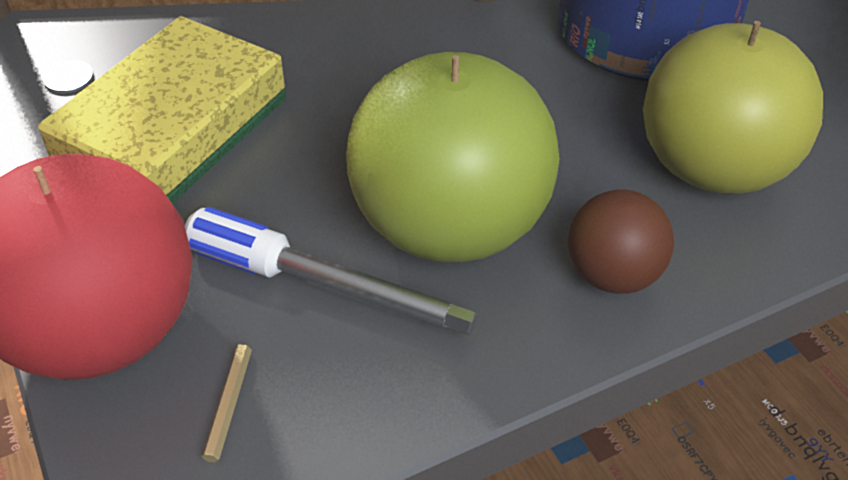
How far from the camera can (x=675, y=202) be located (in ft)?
1.372

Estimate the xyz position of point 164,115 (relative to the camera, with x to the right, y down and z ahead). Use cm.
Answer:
(-10.9, -5.2, 41.5)

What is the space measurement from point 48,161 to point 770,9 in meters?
0.369

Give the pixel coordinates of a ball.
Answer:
(621, 241)

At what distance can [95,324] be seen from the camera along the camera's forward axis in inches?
12.37

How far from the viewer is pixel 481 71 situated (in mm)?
359

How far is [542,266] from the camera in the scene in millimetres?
394

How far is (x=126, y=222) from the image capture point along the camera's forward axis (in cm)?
31.9

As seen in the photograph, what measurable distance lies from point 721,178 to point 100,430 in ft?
0.831

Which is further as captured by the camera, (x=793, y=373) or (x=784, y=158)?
(x=793, y=373)

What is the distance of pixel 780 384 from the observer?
46.85 inches

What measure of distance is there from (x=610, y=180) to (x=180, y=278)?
191 millimetres

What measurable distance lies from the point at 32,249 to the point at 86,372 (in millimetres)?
48

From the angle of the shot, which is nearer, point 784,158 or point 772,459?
point 784,158

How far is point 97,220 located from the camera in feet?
1.033

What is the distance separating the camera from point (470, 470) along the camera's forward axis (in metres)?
0.351

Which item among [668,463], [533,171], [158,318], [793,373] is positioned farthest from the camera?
[793,373]

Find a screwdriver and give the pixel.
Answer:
(277, 257)

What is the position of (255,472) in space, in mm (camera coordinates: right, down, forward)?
(-57, 78, 332)
